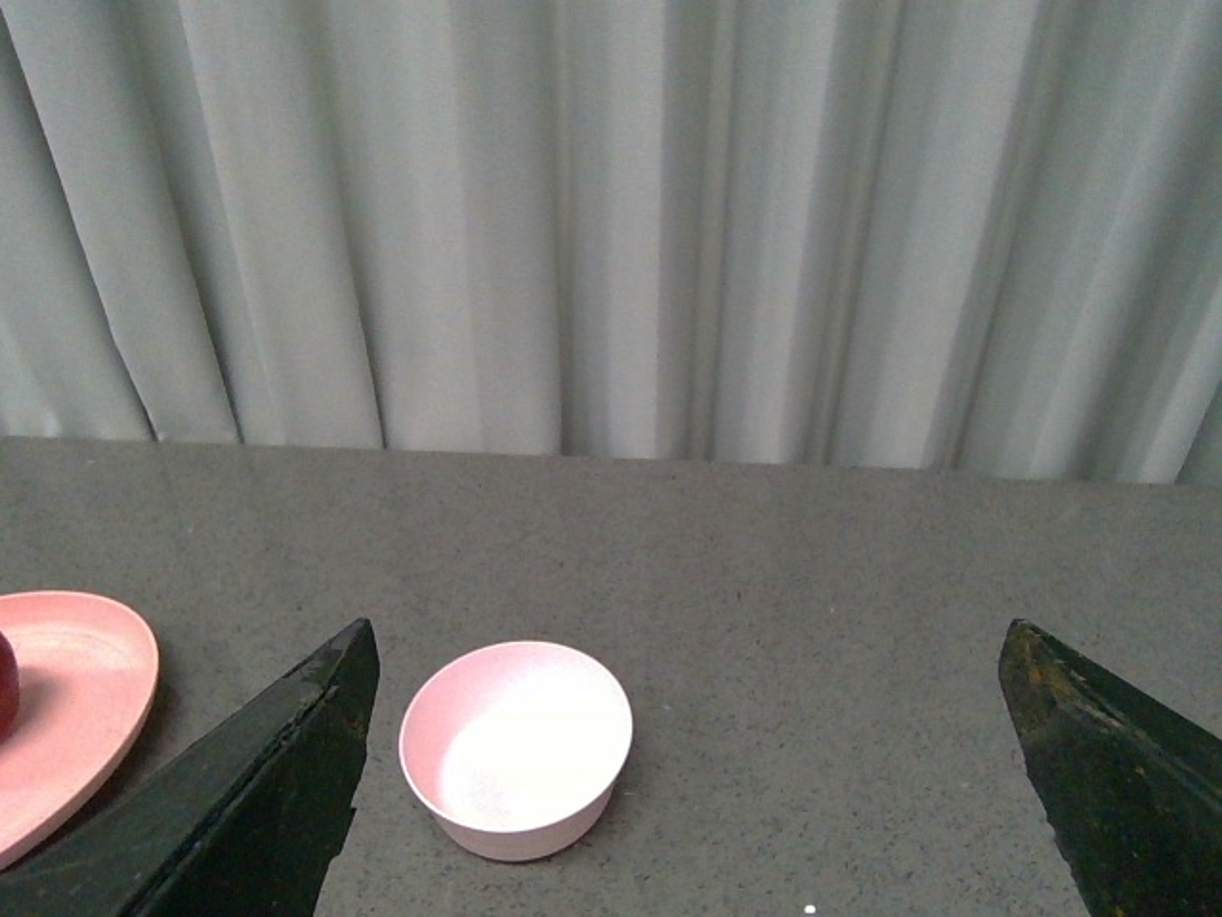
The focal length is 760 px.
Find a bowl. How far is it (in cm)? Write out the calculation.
Pixel: (516, 736)
Edges: (440, 823), (599, 664)
Span in pixels = sqrt((599 - 440)^2 + (823 - 664)^2) = 225 px
Physical span: about 12.1 cm
Depth = focal length * physical span / span in pixels = 760 * 12.1 / 225 = 40.9 cm
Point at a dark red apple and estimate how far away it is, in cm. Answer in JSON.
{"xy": [10, 692], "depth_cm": 43.5}
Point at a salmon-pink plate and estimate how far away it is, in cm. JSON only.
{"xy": [83, 648], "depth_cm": 49.4}
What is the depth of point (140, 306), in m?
0.650
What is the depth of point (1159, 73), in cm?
53.8
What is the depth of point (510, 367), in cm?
68.1
